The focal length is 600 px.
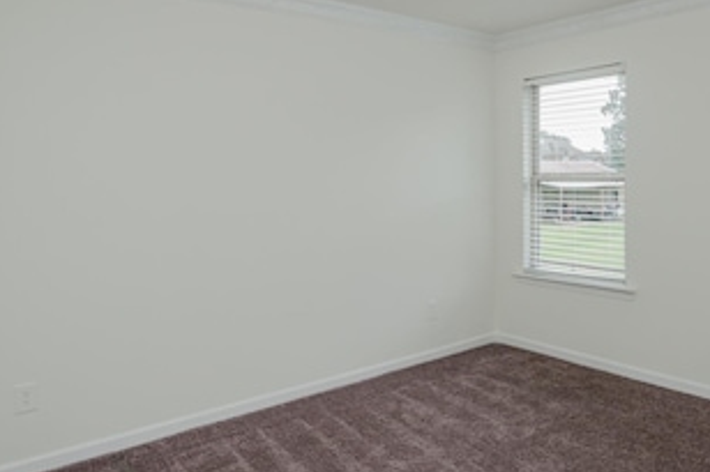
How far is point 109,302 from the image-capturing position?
336cm

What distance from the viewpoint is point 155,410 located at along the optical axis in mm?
3504

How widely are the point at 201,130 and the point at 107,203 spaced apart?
624mm

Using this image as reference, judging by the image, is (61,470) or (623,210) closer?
(61,470)

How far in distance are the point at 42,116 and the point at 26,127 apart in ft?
0.29

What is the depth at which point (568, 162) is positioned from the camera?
4.29 metres

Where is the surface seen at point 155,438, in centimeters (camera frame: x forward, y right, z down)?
(348, -101, 106)

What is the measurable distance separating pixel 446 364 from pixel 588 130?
2.02 metres

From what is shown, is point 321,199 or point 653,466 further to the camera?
point 321,199

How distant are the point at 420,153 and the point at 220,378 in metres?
2.03

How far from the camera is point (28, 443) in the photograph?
10.5ft

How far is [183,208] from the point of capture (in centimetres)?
352

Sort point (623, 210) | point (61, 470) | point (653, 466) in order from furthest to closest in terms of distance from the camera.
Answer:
point (623, 210) → point (61, 470) → point (653, 466)

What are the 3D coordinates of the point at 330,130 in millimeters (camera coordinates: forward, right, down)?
(3983, -117, -706)

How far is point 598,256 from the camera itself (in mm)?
4105

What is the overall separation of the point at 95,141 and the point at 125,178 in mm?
227

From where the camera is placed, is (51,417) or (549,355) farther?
(549,355)

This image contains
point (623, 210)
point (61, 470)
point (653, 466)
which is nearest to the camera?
point (653, 466)

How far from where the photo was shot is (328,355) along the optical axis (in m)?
4.06

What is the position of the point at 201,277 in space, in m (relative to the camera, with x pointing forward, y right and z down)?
(3.60, -0.81, 0.22)

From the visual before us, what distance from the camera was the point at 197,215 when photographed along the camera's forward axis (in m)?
3.56

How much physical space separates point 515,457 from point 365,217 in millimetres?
1885

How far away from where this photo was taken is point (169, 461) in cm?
321
